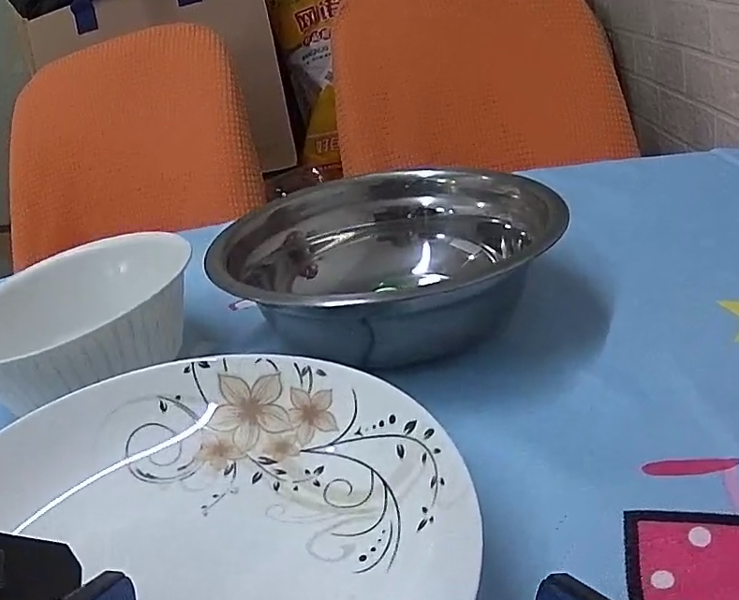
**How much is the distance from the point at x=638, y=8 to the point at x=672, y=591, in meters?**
From the point at x=638, y=8 to the point at x=672, y=591 it is 1.096 meters.

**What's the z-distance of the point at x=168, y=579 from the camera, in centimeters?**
The point at x=168, y=579 appears at a camera distance of 18.3 centimeters.

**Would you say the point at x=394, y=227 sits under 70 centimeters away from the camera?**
Yes

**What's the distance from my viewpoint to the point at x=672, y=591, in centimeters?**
The distance between the lens and the point at x=672, y=591 is 15.1 centimeters.

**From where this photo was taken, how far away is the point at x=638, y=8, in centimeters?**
The distance between the lens and the point at x=638, y=8 is 102.2 centimeters.

